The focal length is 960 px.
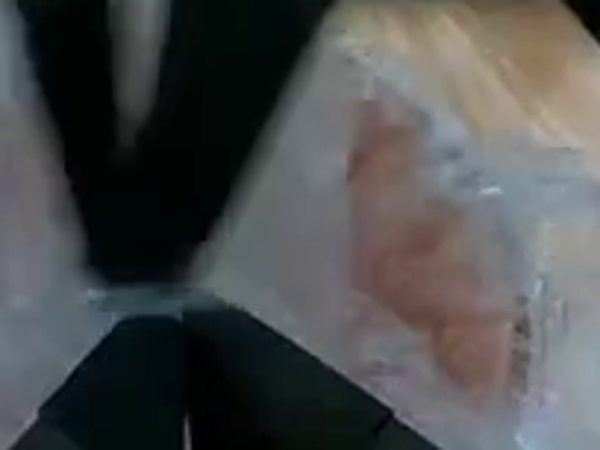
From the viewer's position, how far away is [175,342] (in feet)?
0.299

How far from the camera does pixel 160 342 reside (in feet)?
0.296

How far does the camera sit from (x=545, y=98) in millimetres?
358

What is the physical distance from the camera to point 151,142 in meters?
0.103

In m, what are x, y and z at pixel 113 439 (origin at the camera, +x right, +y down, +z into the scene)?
(-0.014, 0.016, 0.069)

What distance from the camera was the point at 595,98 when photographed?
0.366 metres

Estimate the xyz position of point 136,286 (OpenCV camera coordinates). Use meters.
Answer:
(-0.020, 0.008, 0.116)

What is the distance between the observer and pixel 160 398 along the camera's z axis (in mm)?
78

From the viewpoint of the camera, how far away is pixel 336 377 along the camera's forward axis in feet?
0.280

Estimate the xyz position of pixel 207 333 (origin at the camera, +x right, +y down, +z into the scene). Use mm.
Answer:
(-9, 10, 93)

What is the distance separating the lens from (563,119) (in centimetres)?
35.2

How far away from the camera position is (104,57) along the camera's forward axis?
95 mm
